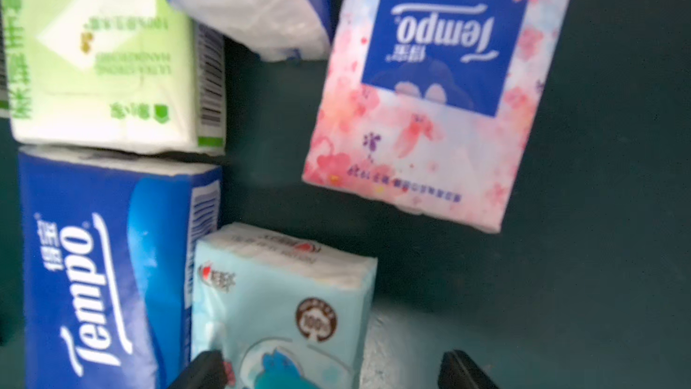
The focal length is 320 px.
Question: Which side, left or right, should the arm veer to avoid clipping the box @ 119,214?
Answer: right

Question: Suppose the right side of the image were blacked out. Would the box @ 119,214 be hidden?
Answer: no

